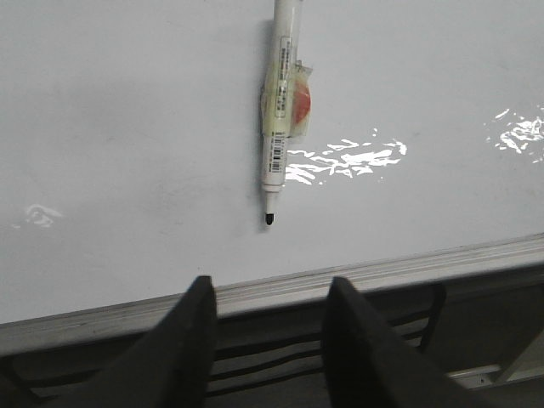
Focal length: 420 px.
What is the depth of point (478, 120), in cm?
27.6
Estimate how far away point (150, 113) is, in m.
0.258
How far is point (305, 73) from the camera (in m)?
0.260
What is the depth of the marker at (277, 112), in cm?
25.2
